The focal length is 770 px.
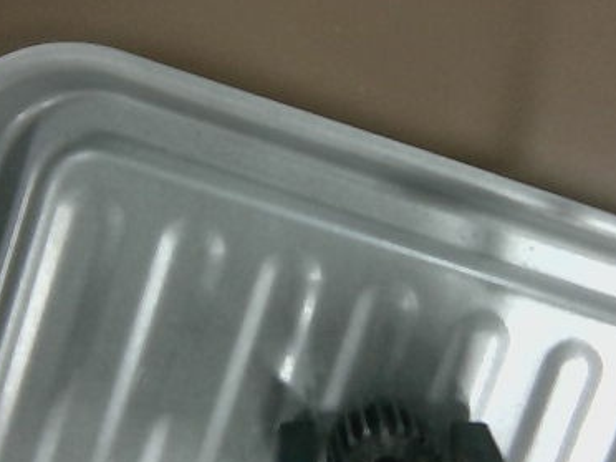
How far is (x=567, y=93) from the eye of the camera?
0.150 metres

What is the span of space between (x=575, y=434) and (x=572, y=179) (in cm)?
5.3

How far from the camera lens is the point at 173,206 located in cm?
14.9

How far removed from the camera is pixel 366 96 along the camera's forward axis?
0.149 m

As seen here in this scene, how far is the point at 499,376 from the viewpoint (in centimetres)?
15.7

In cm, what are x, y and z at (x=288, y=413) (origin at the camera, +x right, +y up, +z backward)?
(-0.4, -3.6, -15.6)

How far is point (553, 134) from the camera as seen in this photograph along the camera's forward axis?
0.151 m

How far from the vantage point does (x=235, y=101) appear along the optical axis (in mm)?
139

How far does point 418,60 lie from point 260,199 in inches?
1.61

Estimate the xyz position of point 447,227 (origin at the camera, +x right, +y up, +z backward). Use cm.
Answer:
(2.8, 0.1, -15.1)

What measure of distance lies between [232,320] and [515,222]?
5.9cm

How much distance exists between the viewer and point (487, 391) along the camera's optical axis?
15.7 centimetres

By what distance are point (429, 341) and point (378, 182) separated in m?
0.034

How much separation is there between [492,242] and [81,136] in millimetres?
82

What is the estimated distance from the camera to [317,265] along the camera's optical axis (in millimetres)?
152

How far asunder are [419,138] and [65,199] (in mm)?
69

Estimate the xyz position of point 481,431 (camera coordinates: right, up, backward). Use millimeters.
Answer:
(34, -39, -152)

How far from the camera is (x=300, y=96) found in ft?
0.486
